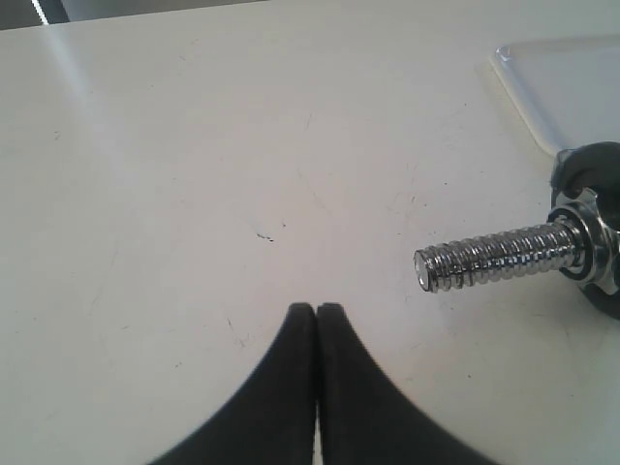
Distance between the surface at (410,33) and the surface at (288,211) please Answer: about 32.6 cm
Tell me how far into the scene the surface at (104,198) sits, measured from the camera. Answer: about 35.4 cm
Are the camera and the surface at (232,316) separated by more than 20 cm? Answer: yes
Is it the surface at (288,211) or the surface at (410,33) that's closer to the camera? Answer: the surface at (288,211)
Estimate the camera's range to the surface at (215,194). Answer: about 34.8 cm
